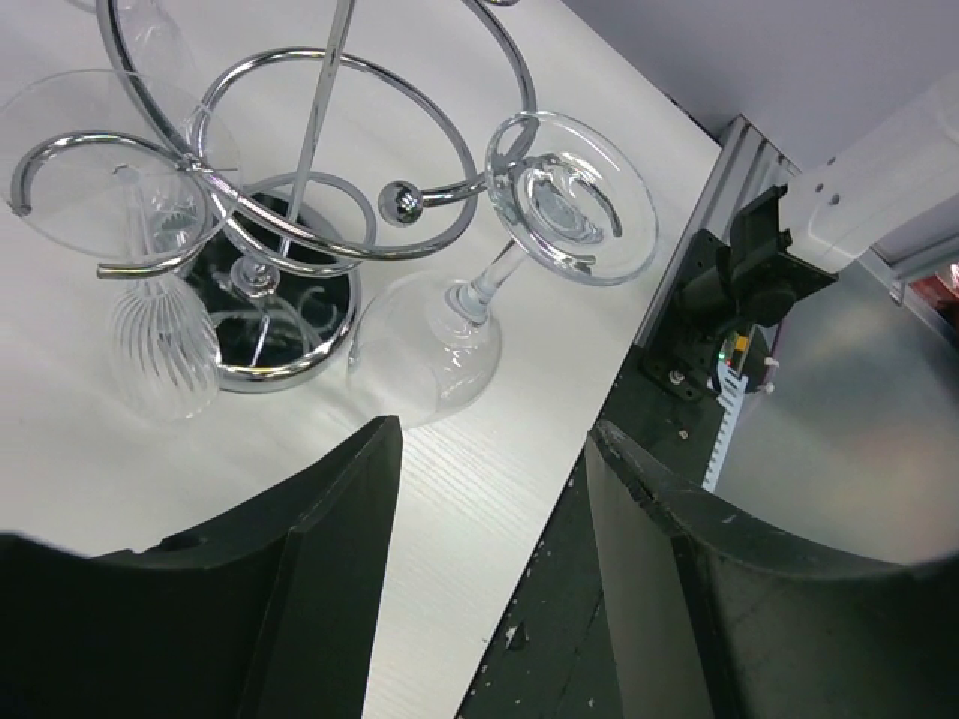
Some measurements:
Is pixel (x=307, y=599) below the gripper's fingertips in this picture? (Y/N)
Y

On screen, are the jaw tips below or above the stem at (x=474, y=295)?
below

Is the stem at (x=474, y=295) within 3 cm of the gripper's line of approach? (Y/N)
N

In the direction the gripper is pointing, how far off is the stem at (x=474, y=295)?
4.3 in

